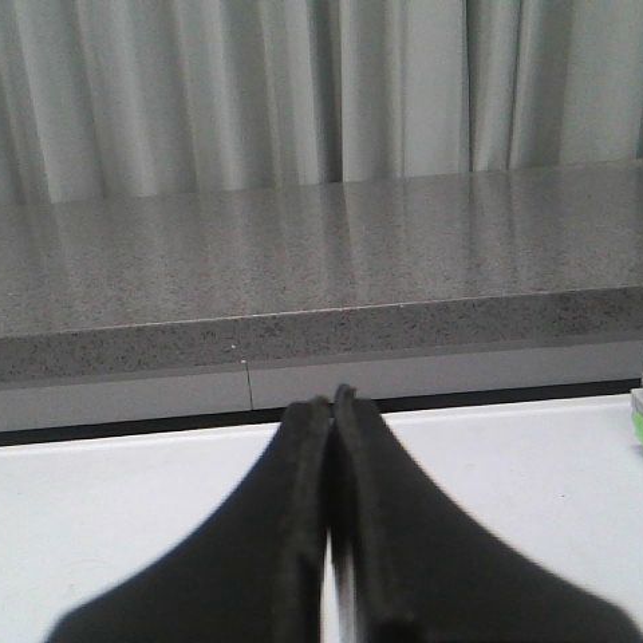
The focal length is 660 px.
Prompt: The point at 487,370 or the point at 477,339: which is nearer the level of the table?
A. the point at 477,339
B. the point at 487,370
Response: B.

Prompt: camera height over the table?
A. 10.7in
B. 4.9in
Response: A.

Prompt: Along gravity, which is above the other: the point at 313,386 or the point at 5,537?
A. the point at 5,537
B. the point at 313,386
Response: B.

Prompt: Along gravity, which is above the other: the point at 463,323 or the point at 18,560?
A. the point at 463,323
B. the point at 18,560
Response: A.

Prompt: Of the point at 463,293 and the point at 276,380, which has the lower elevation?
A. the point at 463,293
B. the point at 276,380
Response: B.

